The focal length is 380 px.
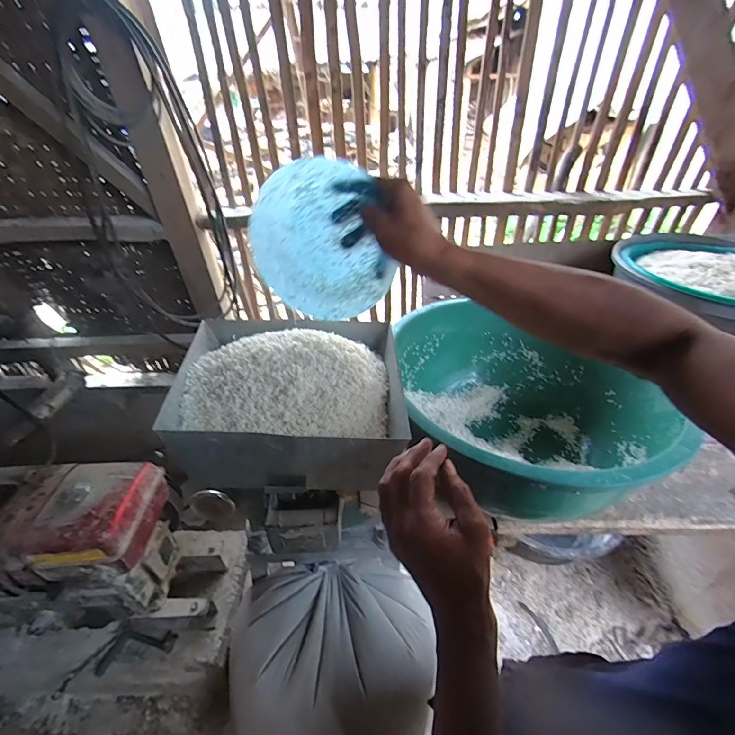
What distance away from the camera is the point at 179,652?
1.05 meters

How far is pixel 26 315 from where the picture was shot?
123.3cm

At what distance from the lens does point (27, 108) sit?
2.856ft

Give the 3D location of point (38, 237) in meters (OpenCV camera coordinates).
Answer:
(-0.930, -0.366, 1.065)

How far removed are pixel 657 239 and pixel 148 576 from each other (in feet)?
5.13

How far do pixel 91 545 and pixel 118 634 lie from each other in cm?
48.2

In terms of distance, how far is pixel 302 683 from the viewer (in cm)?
72.6

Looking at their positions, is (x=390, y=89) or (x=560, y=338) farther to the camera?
(x=390, y=89)

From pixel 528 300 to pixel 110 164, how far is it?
1101mm

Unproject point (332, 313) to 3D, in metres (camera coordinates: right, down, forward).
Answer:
(-0.043, -0.065, 0.459)

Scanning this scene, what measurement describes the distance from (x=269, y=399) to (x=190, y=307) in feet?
3.24

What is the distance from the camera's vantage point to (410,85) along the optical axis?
3.134 feet

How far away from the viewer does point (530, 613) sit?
1227mm

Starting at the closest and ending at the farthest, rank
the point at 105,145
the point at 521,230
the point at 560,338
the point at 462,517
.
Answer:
the point at 462,517 < the point at 560,338 < the point at 105,145 < the point at 521,230

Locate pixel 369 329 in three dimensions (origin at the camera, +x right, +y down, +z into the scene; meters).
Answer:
(0.003, -0.059, 0.582)

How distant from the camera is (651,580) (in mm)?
1234

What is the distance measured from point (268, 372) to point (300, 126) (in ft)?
2.71

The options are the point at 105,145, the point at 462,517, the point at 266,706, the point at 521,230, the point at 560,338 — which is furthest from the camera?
the point at 521,230

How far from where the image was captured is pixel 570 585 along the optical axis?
1263mm

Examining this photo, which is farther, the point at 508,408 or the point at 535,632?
the point at 535,632

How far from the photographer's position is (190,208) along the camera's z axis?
1.02 metres

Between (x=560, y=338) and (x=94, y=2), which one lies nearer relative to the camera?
(x=560, y=338)

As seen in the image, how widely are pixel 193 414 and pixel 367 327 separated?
0.27 meters
